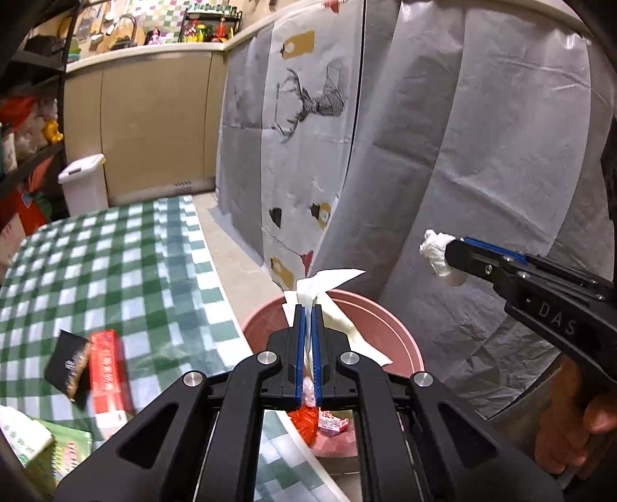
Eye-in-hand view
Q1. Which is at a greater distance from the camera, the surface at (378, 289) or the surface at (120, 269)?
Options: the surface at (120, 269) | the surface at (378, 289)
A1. the surface at (378, 289)

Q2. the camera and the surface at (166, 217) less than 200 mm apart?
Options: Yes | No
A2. No

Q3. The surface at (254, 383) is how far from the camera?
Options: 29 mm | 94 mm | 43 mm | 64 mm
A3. 64 mm

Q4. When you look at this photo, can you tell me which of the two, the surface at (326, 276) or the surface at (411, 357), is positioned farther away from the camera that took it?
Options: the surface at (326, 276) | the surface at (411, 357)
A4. the surface at (411, 357)

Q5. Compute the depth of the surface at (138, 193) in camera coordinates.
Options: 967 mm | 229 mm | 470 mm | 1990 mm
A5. 967 mm

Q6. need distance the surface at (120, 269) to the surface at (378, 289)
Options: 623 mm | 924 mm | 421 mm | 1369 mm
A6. 421 mm

